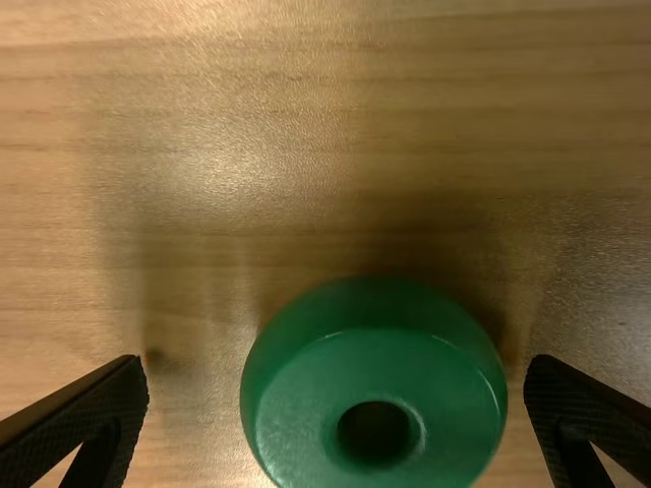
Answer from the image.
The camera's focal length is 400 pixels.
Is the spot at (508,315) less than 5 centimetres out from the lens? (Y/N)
N.
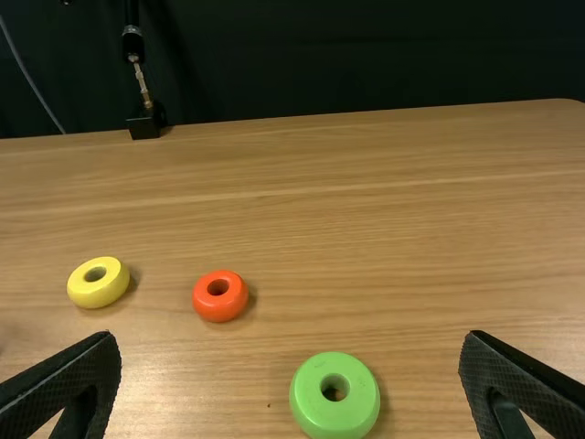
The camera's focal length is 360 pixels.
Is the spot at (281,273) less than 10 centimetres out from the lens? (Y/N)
N.
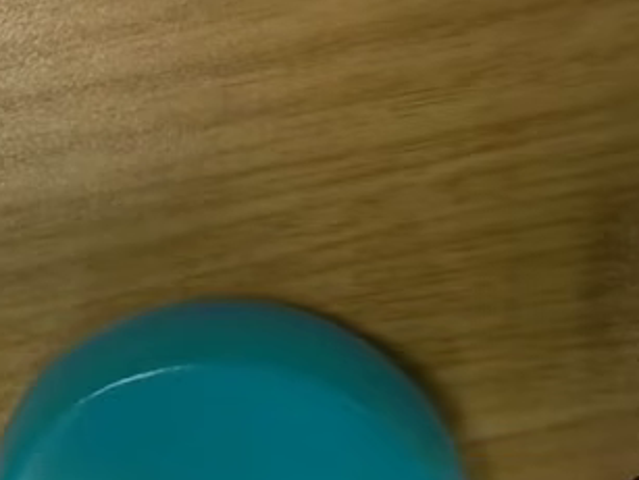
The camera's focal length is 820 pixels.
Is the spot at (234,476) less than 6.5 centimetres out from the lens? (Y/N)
N.
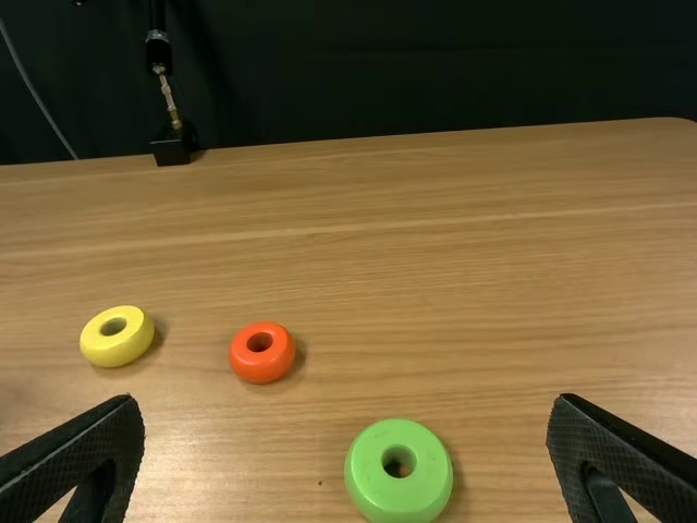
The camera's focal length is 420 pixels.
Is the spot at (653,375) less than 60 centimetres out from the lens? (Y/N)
Y.
